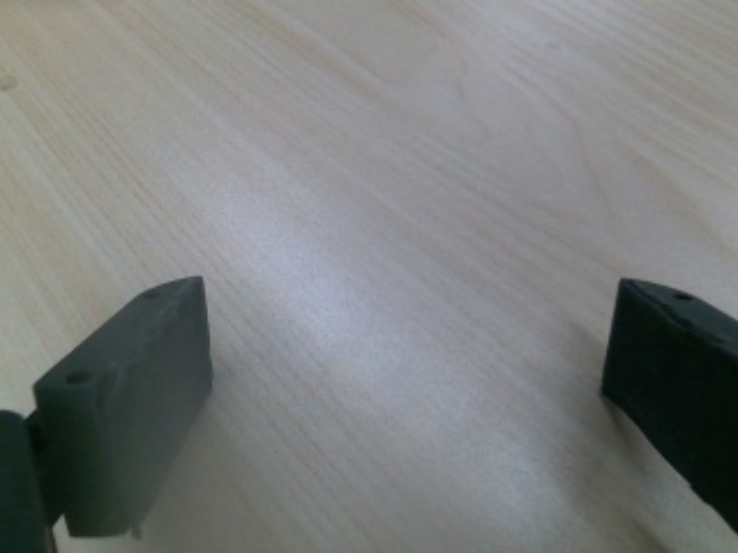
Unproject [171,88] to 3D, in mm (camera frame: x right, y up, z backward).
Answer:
(-57, 54, -143)

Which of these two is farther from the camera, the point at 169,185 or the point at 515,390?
the point at 169,185

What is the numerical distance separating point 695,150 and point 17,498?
15.8 centimetres

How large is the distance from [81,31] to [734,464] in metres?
0.193

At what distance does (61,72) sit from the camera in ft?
0.479

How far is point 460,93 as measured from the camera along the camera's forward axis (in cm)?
14.4

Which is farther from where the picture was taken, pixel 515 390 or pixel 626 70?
pixel 626 70

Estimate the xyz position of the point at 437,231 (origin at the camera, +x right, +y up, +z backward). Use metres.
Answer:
(0.016, 0.011, -0.120)

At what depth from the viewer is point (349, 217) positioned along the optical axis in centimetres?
12.2

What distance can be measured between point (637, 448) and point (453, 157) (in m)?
0.079

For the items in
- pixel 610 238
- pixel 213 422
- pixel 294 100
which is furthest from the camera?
pixel 294 100

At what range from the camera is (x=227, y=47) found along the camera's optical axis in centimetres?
15.3

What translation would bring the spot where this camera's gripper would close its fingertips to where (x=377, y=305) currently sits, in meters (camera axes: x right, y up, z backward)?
(-0.006, 0.000, 0.002)

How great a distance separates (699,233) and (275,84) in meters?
0.119

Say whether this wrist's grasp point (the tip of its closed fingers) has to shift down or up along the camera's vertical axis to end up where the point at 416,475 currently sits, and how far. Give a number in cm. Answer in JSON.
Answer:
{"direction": "down", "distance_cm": 3.1}

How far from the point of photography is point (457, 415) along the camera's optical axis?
0.099 metres

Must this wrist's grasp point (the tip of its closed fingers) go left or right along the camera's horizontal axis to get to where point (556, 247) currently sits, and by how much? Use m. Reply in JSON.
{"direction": "right", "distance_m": 0.037}

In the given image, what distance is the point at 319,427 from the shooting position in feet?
0.321

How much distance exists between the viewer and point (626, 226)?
0.122m

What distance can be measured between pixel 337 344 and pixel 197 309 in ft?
0.109

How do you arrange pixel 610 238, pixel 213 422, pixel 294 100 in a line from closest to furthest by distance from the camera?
pixel 213 422
pixel 610 238
pixel 294 100

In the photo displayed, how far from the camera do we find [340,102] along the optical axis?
0.141m

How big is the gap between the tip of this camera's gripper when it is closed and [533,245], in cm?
3.5

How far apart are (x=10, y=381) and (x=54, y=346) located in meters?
0.010

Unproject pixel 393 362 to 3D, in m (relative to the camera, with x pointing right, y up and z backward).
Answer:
(0.005, -0.018, -0.104)

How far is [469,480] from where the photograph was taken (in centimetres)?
9.3

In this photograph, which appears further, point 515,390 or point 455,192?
point 455,192
